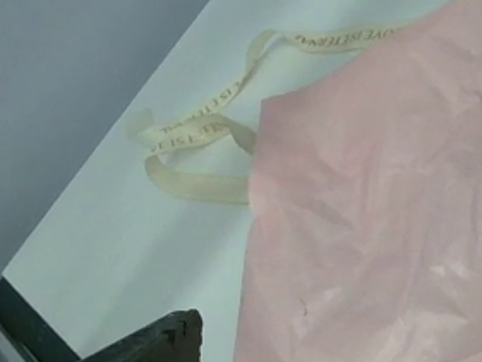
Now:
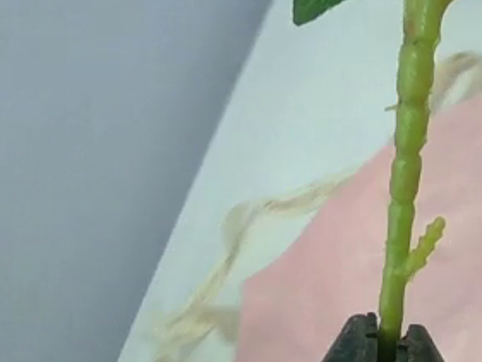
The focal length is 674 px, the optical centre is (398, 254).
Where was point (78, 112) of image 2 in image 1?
out of view
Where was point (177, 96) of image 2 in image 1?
out of view
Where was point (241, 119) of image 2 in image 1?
out of view
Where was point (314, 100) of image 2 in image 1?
out of view
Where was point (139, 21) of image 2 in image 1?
out of view
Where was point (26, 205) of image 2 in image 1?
out of view
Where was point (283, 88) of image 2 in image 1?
out of view
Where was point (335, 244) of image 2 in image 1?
[380, 78]
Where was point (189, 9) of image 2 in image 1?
out of view
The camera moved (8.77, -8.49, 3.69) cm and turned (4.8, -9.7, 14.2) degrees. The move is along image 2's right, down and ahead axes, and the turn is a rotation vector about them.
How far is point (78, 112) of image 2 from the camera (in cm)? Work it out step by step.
Match in image 1: out of view, so can't triangulate
Depth ≈ 71.1 cm
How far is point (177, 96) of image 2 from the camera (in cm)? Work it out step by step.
Match in image 1: out of view, so can't triangulate
Depth ≈ 77.8 cm
